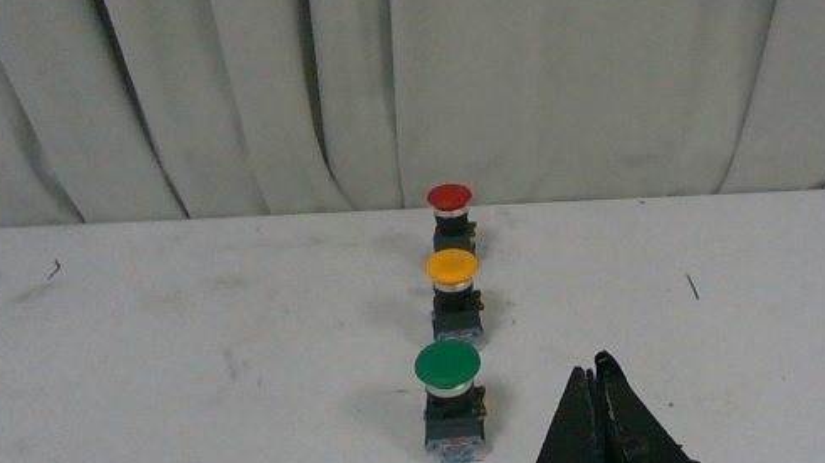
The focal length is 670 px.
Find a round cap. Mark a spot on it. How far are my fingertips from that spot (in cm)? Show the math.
Where the fingertips would meet: at (566, 379), depth ≈ 10.0 cm
Round cap: at (447, 364), depth ≈ 38.3 cm
Ahead = object depth - fingertip depth = 38.3 - 10.0 = 28.3 cm
Right of the fingertips ≈ -4.6 cm
Down from the fingertips ≈ 5.5 cm
Total distance = √(ahead² + right² + down²) = √(28.3² + (-4.6)² + 5.5²) = 29.2 cm
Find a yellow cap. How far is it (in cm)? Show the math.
Position in the image: (451, 267)
Opposite edges: (427, 266), (476, 266)
Size in the image = 476 - 427 = 49 px
Real size ≈ 3.5 cm
Depth = focal length × real size / size in the image = 670 × 3.5 / 49 = 47.9 cm
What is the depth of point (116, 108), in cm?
61.7
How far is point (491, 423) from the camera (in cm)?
44.6
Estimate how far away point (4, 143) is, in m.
0.638
